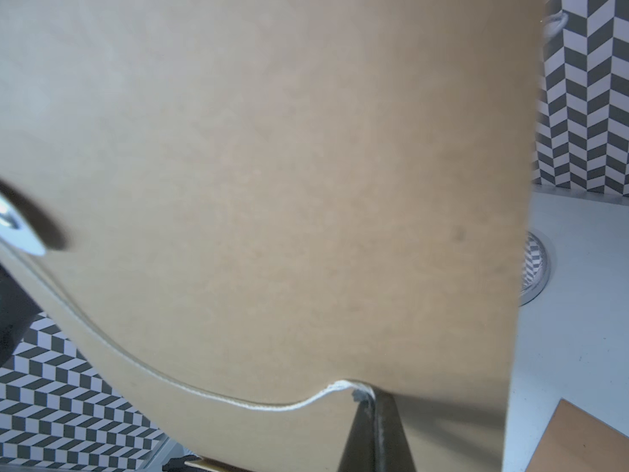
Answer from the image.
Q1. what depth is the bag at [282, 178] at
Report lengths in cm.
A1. I'd say 5.6 cm.

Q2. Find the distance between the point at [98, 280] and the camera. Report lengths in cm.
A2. 11.3 cm or so.

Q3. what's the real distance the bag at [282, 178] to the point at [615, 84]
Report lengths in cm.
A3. About 47.3 cm.

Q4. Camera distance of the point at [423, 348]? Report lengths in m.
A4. About 0.069 m.

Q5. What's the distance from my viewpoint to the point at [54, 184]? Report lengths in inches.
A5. Its depth is about 3.3 in.

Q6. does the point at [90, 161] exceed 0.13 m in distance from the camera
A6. no

